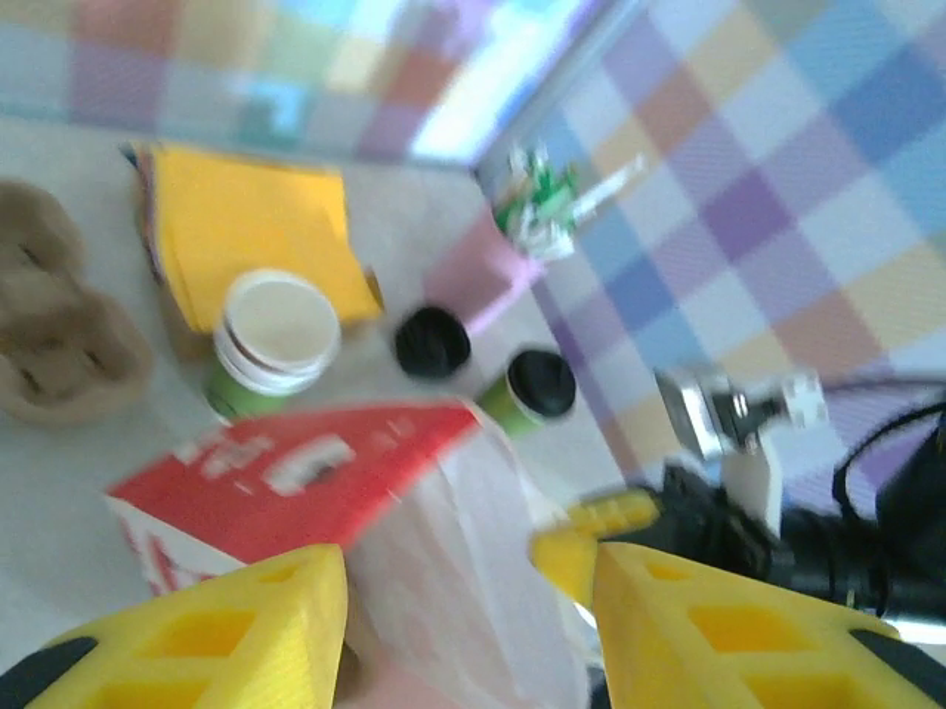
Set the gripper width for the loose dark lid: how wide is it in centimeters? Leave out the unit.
8.6

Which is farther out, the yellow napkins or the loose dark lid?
loose dark lid

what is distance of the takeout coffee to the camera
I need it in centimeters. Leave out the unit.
61.2

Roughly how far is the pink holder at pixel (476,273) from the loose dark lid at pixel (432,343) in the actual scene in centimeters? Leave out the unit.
9.8

